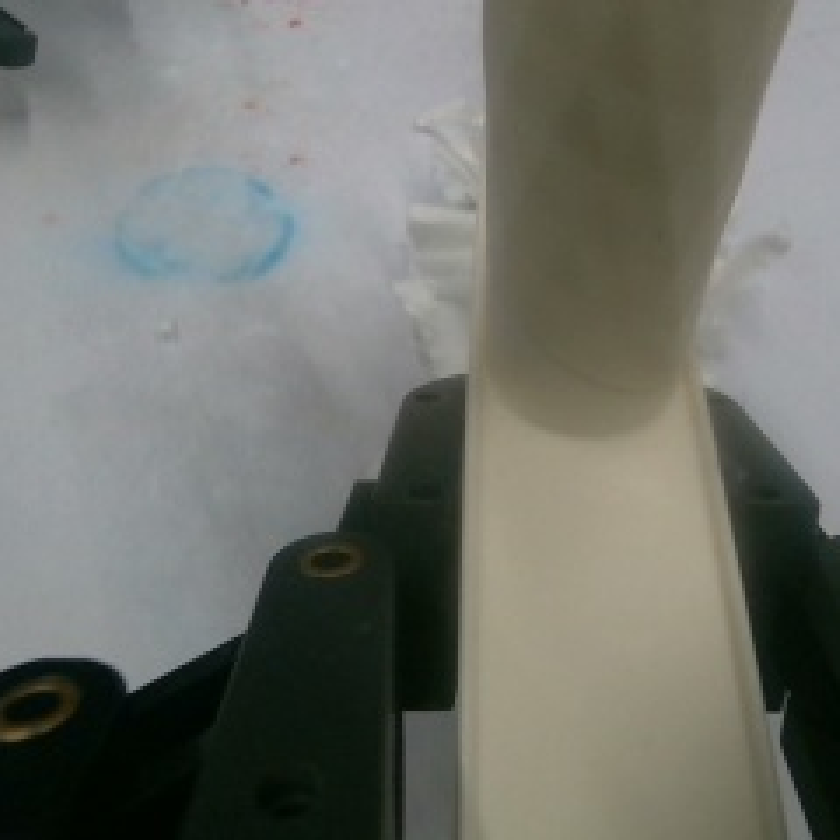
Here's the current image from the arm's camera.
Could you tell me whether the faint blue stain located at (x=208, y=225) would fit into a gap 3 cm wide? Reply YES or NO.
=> NO
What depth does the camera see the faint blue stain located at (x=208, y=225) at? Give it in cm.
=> 21.6
